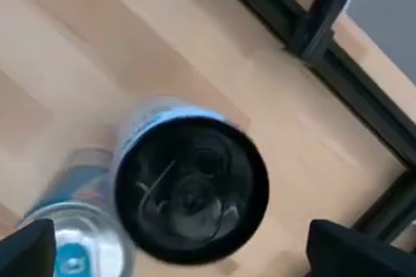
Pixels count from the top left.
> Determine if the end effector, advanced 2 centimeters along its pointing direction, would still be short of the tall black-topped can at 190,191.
yes
